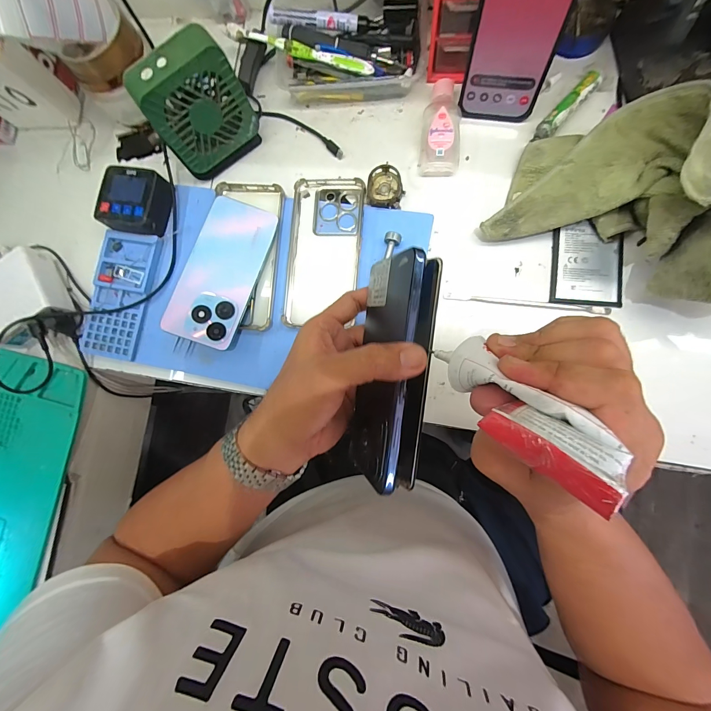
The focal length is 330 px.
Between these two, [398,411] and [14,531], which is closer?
[398,411]

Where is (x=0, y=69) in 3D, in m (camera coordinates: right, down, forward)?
(-0.388, -0.312, 0.362)

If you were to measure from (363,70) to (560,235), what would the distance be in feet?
0.905

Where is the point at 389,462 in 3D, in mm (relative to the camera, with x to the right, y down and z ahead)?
(22, 69, 215)

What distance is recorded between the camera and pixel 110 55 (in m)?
0.367

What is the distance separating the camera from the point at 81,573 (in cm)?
25.6

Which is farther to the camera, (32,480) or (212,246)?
(32,480)

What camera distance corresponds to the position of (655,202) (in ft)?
0.965

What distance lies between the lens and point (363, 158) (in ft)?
1.280

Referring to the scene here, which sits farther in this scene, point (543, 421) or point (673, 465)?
point (673, 465)

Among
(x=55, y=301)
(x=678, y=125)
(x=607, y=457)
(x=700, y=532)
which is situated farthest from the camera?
(x=700, y=532)

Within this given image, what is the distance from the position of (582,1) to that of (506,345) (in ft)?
1.480

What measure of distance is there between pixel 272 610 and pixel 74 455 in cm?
34.1

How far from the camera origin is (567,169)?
32.3 cm

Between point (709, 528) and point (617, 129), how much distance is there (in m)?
1.221

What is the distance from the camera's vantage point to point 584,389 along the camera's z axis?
5.77 inches

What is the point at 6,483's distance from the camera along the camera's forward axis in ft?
1.318

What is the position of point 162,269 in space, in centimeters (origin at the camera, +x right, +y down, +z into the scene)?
(-22.8, -10.2, 39.2)

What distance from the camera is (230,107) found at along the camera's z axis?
351 millimetres

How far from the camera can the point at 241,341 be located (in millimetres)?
372

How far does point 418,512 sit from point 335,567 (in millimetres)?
116

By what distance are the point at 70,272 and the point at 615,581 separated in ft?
2.072

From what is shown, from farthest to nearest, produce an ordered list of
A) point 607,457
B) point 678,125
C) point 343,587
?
1. point 678,125
2. point 343,587
3. point 607,457
